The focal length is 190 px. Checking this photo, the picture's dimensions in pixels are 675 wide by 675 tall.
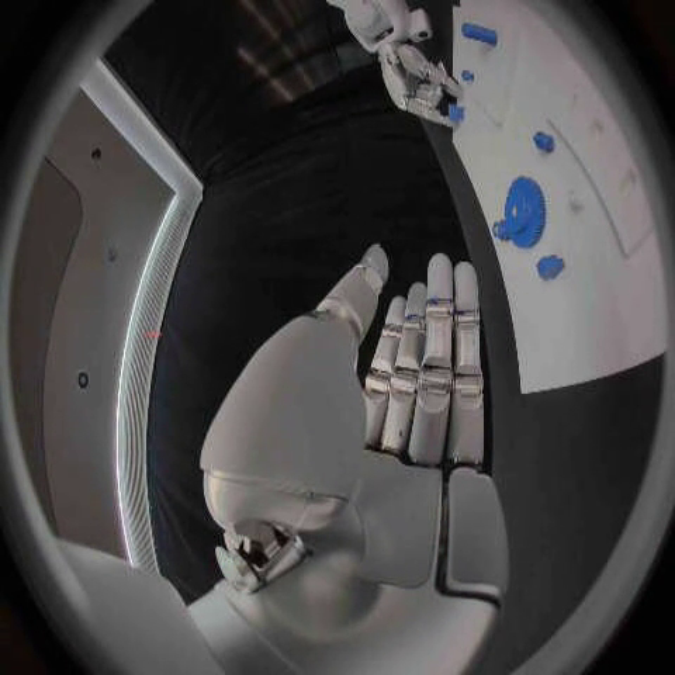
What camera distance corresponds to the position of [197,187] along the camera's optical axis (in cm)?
104.9

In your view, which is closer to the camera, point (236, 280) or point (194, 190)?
point (236, 280)

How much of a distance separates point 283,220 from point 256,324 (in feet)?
1.38

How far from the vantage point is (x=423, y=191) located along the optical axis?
660mm

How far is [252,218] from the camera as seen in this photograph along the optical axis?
0.87 metres

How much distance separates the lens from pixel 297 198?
82.8 cm

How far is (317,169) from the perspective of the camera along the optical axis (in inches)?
33.75

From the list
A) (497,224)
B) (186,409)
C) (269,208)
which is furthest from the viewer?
(269,208)

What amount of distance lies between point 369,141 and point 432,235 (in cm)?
64.0

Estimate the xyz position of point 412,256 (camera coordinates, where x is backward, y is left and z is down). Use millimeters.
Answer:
(-603, -248, -225)

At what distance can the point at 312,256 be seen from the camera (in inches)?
28.01

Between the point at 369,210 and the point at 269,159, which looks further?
the point at 269,159

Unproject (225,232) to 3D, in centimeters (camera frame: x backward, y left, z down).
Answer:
(-90.3, 64.6, -47.9)

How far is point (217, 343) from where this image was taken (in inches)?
28.22

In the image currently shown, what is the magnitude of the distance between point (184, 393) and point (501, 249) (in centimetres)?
110.7

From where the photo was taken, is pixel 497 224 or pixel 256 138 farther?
pixel 256 138

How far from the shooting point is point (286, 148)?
3.277 feet

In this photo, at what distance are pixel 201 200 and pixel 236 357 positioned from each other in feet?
4.05

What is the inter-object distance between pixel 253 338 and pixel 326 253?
37.8 centimetres

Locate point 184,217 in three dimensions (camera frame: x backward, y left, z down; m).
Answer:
(-0.998, 1.118, -0.700)

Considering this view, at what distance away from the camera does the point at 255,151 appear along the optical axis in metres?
1.05

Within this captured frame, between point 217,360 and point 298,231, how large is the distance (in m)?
0.56

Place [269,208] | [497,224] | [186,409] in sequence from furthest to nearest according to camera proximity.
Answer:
[269,208] → [186,409] → [497,224]
